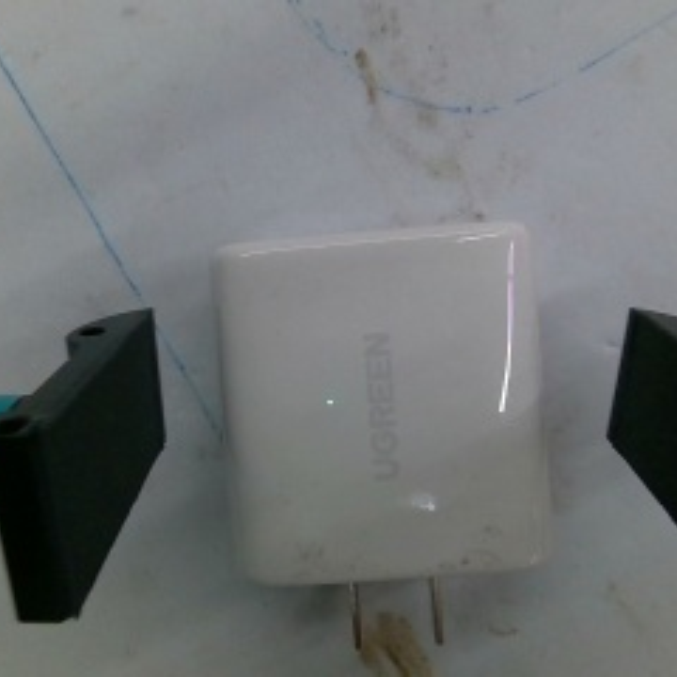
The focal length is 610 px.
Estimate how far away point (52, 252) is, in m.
0.114
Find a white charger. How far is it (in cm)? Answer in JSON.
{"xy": [379, 354], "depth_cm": 8.5}
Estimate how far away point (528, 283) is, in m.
0.086
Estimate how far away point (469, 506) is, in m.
0.084
